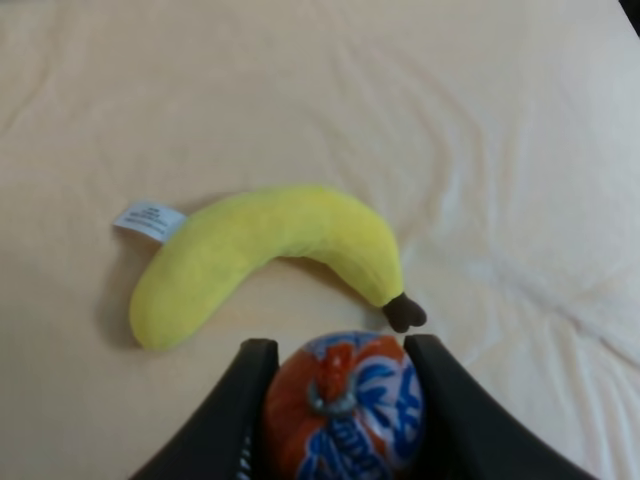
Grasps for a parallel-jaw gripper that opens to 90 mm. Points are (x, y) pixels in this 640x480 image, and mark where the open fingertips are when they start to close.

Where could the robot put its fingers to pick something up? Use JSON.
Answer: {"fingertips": [[276, 180], [289, 280]]}

